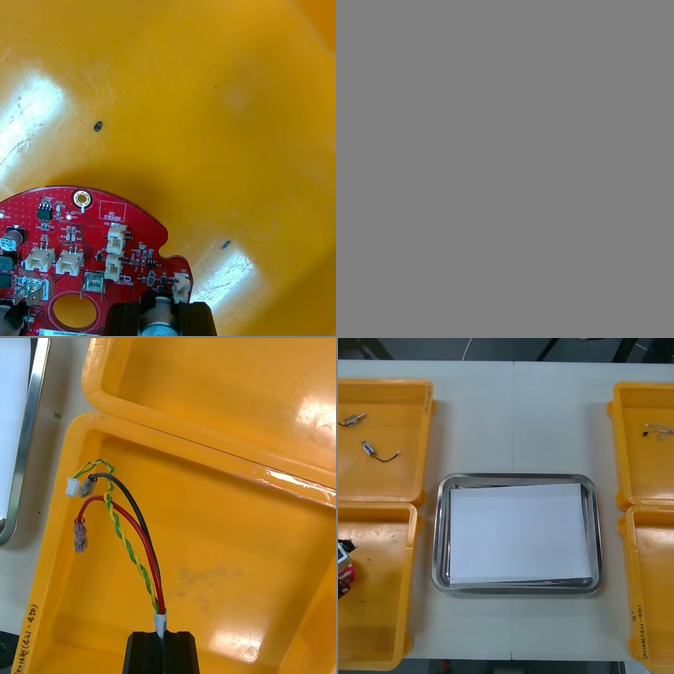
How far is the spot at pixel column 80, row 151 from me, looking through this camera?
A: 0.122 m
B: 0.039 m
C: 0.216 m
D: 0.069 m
A
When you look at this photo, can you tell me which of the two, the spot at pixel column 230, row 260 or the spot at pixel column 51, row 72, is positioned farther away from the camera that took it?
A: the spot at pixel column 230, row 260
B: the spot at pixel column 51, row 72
A
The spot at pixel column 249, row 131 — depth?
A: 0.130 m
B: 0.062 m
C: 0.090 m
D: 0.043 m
A
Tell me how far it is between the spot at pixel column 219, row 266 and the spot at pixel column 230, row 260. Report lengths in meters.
0.006 m.
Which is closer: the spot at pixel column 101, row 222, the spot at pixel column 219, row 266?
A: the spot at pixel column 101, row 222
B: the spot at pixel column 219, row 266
A
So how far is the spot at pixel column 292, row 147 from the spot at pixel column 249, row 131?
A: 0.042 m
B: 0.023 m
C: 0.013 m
B
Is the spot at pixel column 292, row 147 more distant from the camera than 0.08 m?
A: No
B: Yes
B
